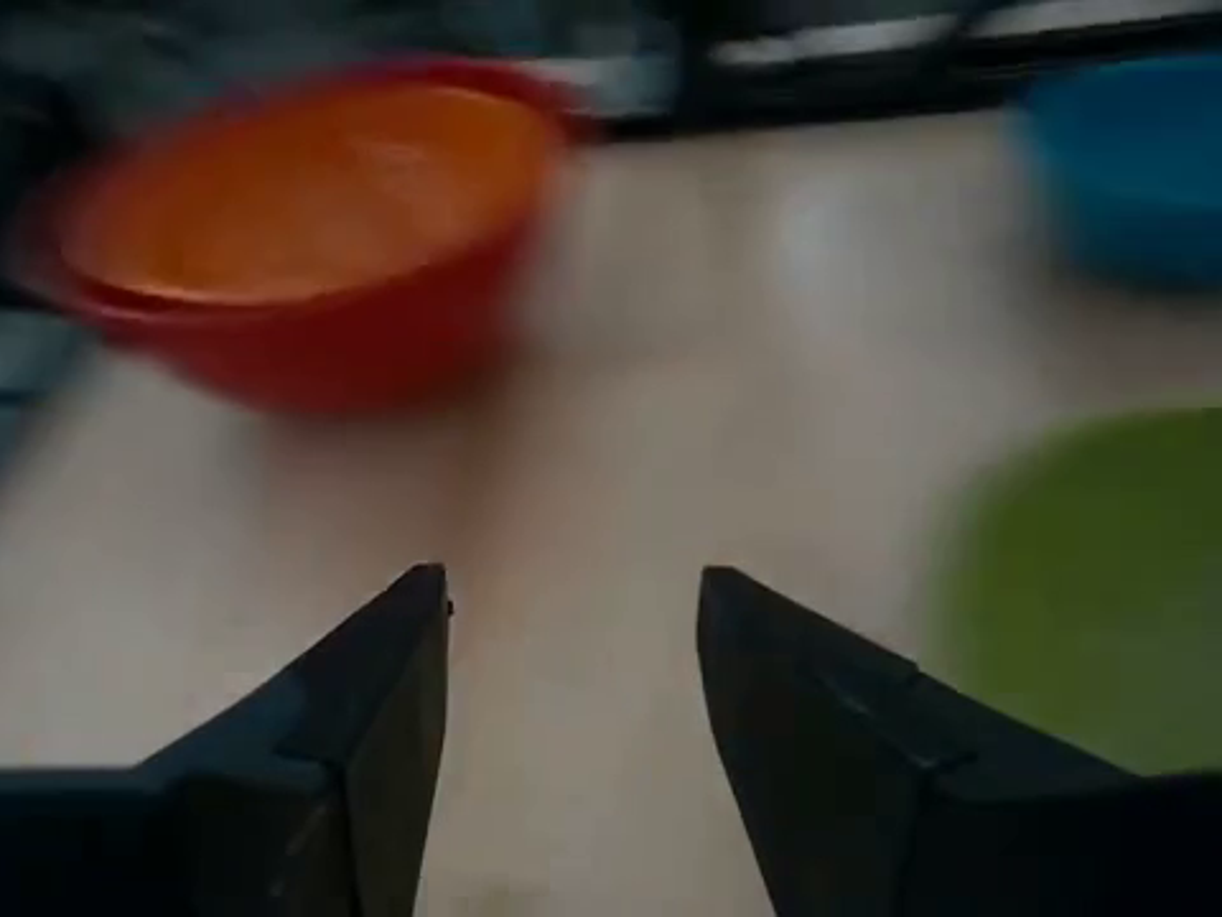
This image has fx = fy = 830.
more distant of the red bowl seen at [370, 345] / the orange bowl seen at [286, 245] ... the orange bowl
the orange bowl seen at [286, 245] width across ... 19.6 centimetres
